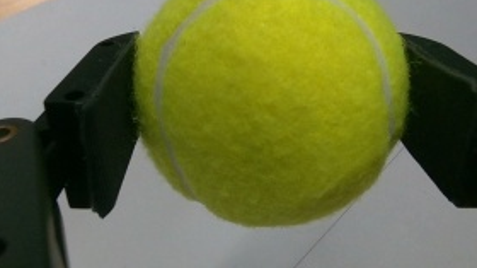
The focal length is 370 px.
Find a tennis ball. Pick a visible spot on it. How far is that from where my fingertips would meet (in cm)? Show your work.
Where the fingertips would meet: at (258, 74), depth ≈ 10.8 cm
Tennis ball: at (270, 69), depth ≈ 7.7 cm
Ahead = object depth - fingertip depth = 7.7 - 10.8 = -3.1 cm
Right of the fingertips ≈ 0.1 cm
Down from the fingertips ≈ 0.0 cm
Straight-line distance = sqrt(ahead^2 + right^2 + down^2) = sqrt((-3.1)^2 + 0.1^2 + 0.0^2) = 3.1 cm
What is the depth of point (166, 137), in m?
0.088
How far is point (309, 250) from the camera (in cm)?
23.0
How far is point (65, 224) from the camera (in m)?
0.223
